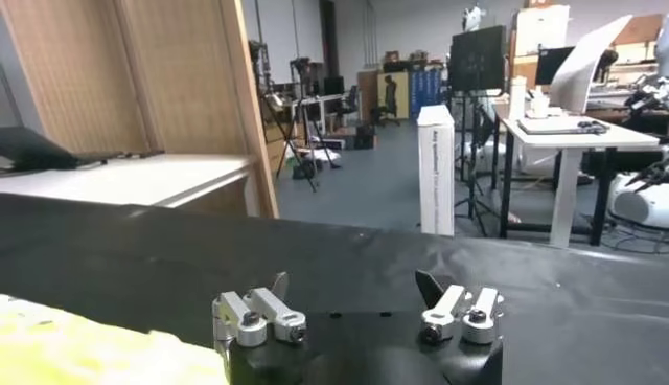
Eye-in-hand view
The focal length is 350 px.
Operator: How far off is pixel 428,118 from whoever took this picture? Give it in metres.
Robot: It's 1.249 metres away.
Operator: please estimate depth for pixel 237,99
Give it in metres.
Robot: 1.587 metres.
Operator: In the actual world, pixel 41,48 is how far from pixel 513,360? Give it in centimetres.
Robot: Just about 239.6 centimetres.
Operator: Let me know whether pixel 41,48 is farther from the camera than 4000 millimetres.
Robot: No
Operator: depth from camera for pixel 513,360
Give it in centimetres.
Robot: 31.8 centimetres.
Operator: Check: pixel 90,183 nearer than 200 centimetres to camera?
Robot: Yes
